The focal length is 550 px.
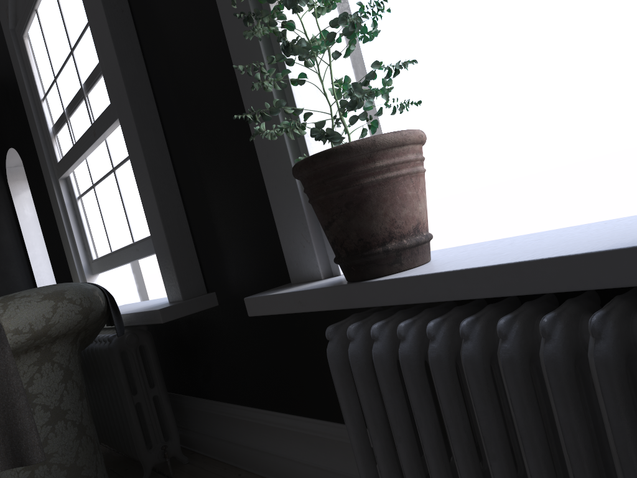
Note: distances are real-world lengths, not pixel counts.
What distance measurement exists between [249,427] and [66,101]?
2346mm

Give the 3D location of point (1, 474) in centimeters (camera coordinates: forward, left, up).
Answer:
(196, 113, -80)

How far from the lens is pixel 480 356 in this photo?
109 centimetres

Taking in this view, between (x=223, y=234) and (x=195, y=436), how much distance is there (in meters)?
1.37

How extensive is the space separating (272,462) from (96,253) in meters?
2.13

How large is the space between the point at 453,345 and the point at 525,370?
180 mm

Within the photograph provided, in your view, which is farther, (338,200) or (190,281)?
(190,281)

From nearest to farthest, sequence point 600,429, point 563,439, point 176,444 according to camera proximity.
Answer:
point 563,439
point 600,429
point 176,444

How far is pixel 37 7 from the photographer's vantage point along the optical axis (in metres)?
3.51

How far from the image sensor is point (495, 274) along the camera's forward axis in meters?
1.10

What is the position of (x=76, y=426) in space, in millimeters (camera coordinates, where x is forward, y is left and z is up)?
(2240, 984, -714)

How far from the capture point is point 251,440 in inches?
107

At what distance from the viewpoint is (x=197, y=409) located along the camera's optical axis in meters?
3.13

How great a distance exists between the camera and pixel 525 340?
3.40 ft

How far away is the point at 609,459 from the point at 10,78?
5.22 m

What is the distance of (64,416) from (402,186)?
5.49 feet

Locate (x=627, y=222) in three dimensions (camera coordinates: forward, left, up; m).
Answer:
(1.20, -0.67, 0.06)

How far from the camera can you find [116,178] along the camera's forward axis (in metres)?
3.26

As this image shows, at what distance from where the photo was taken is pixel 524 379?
1019 millimetres

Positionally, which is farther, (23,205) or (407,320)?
(23,205)

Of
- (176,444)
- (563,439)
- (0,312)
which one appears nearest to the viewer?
(563,439)

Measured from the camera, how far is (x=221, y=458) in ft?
9.78

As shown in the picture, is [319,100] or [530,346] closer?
[530,346]
